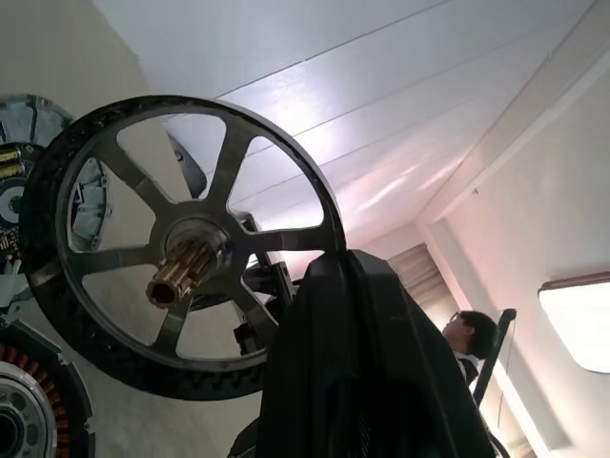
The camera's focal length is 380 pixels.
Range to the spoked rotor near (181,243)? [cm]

10.3 centimetres

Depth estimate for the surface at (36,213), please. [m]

0.106 metres

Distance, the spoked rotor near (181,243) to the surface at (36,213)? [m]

0.044 metres

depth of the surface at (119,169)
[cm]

10.6 centimetres

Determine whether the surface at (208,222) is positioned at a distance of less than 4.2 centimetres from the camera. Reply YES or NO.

NO

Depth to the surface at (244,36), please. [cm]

86.3 centimetres

